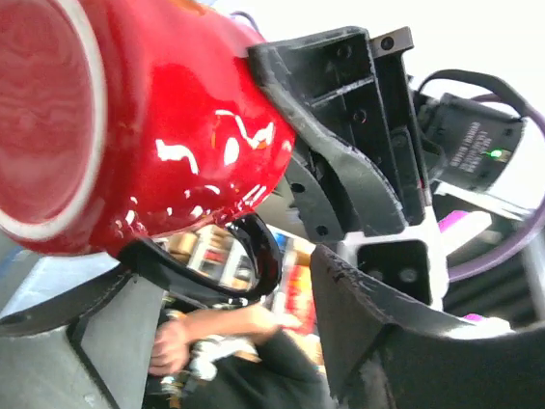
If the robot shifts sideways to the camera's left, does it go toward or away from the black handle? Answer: toward
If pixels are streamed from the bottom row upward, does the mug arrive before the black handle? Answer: no
